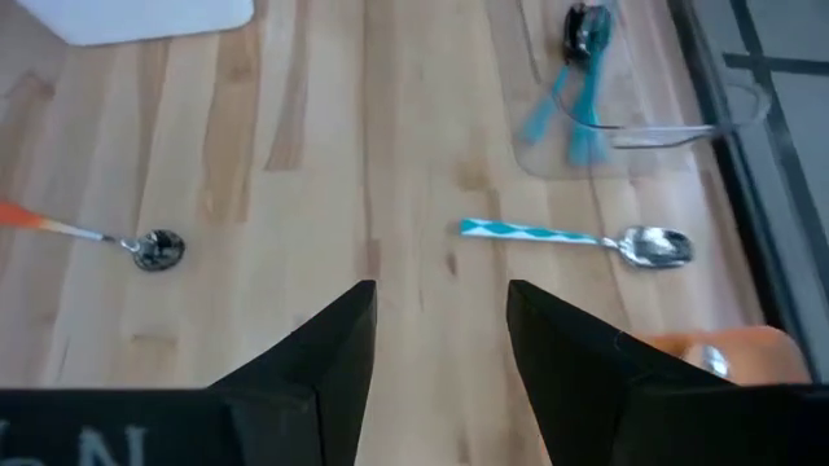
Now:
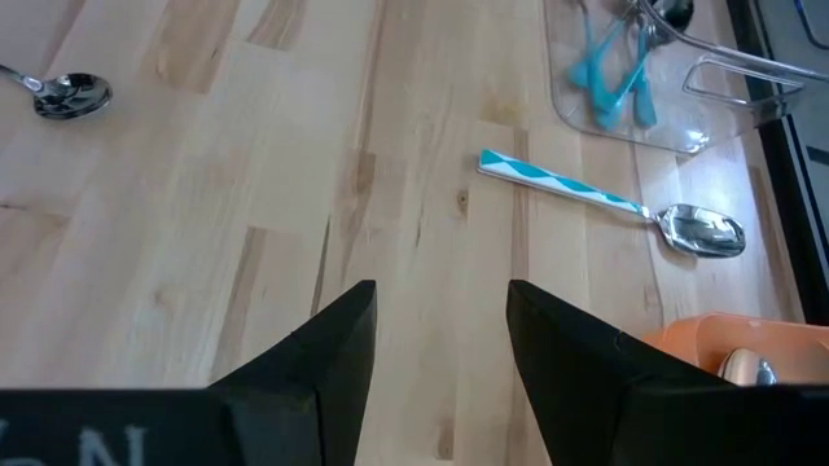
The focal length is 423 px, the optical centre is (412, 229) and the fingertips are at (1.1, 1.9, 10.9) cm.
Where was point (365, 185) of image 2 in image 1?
[375, 266]
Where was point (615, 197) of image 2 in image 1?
[576, 235]
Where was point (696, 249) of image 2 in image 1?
[652, 264]
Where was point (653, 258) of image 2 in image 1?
[616, 277]
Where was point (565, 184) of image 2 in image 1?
[531, 233]
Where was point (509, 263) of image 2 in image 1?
[496, 306]
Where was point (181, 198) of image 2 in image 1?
[245, 307]
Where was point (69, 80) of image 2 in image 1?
[154, 241]
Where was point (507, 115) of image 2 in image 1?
[478, 181]
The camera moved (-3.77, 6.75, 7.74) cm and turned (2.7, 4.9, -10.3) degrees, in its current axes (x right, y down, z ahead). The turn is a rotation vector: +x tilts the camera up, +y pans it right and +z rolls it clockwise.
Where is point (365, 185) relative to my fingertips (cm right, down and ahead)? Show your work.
Match in image 1: (375, 266)
Lens distortion: small
Without the rotation = (375, 266) rotated by (-2.7, -4.9, 10.3) degrees = (330, 276)
Disparity in y = 276 - 185 = 91 px
Pixels from centre = 276 - 229 = 47 px
Depth = (focal length * move down - pixels from centre * move ahead) / disparity = (423 * 6.75 - 47 * 7.74) / 91 = (2855.25 - 363.78) / 91 = 2491.47 / 91 = 27.4 cm
Right of the camera = (x - centre x) * depth / focal length = (365 - 412) * 27.4 / 423 = -3.0 cm
Down from the camera = (y - centre y) * depth / focal length = (185 - 229) * 27.4 / 423 = -2.9 cm
Offset = (right, down, depth) - fingertips = (-3.0, -2.9, 27.4) - (1.1, 1.9, 10.9) = (-4.1, -4.8, 16.5) cm
Between the fingers? no
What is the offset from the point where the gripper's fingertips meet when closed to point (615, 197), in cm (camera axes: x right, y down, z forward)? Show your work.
Match in image 1: (576, 235)
Lens distortion: small
Without the rotation = (576, 235) rotated by (-2.7, -4.9, 10.3) degrees = (531, 280)
Disparity in x = 531 - 615 = -84 px
Pixels from centre = 531 - 412 = 119 px
Depth = (focal length * move right - pixels from centre * move ahead) / disparity = (423 * (-3.77) - 119 * 7.74) / (-84) = (-1594.71 - 921.06) / (-84) = -2515.77 / (-84) = 29.9 cm
Right of the camera ~ 14.5 cm
Down from the camera ~ -2.3 cm
Offset = (right, down, depth) - fingertips = (14.5, -2.3, 29.9) - (1.1, 1.9, 10.9) = (13.4, -4.2, 19.0) cm
Between the fingers? no
